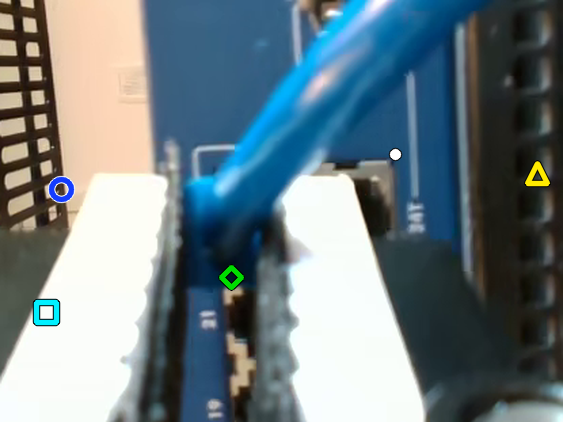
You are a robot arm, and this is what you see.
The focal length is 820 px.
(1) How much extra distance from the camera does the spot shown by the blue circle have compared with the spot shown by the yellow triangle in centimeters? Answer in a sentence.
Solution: The additional distance from the camera to the spot shown by the blue circle, beyond the spot shown by the yellow triangle, is 42.7 centimetres.
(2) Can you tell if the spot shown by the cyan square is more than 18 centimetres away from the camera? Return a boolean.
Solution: false
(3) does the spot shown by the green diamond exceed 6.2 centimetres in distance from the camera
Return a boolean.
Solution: true
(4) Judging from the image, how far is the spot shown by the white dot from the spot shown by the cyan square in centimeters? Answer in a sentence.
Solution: From the spot shown by the white dot to the spot shown by the cyan square it is 5.9 centimetres.
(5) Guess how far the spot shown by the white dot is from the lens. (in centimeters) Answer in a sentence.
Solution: Relative to the camera, the spot shown by the white dot sits at a depth of 11.8 centimetres.
